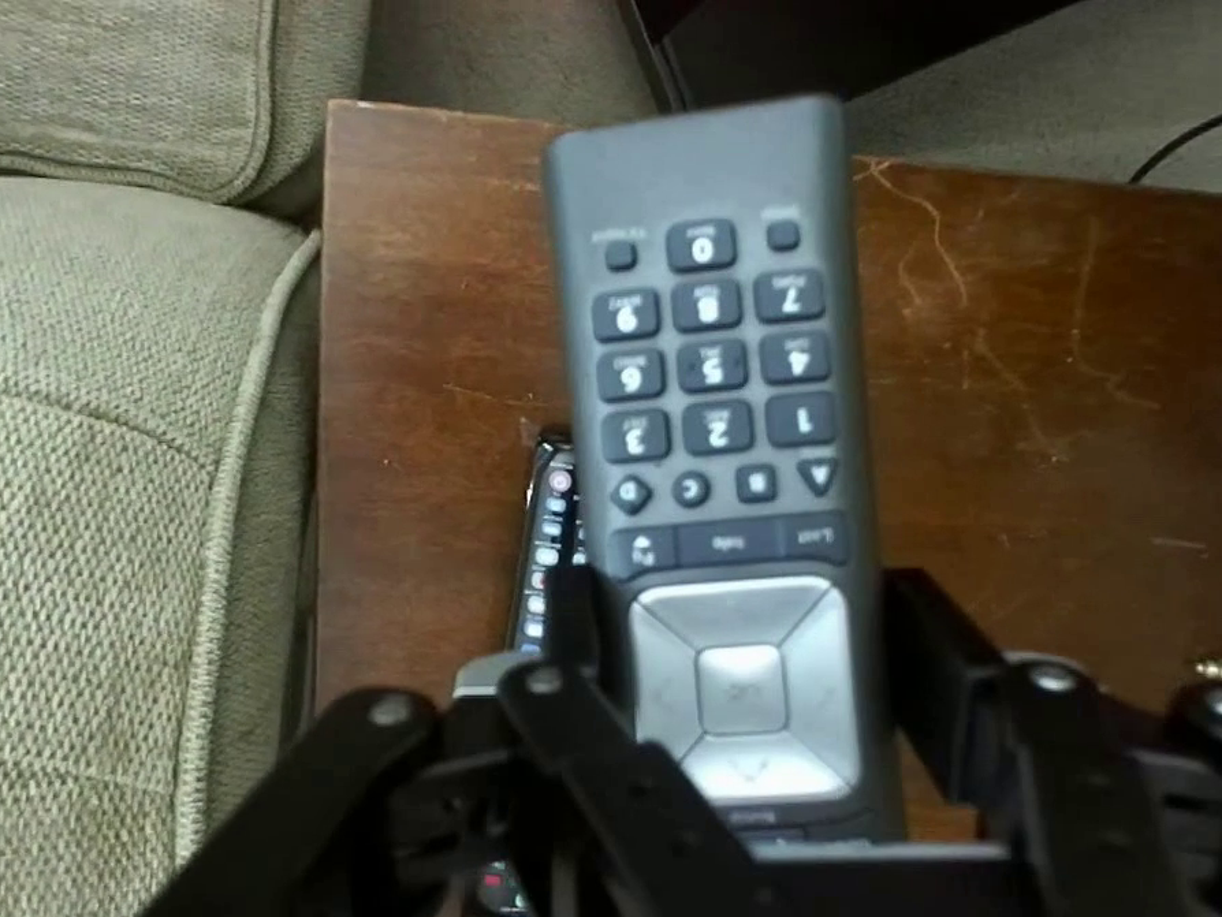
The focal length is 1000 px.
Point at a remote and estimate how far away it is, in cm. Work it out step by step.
Position in the image: (716, 343)
Endpoints: (586, 489), (869, 466)
Span in the image = sqrt((869 - 586)**2 + (489 - 466)**2) = 284 px
Real span ~ 4.5 cm
Depth = focal length * real span / span in the image = 1000 * 4.5 / 284 = 15.8 cm
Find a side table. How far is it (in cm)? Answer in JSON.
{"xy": [443, 275], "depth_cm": 38.6}
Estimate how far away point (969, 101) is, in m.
1.041
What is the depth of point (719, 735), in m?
0.157
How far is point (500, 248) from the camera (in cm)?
38.8
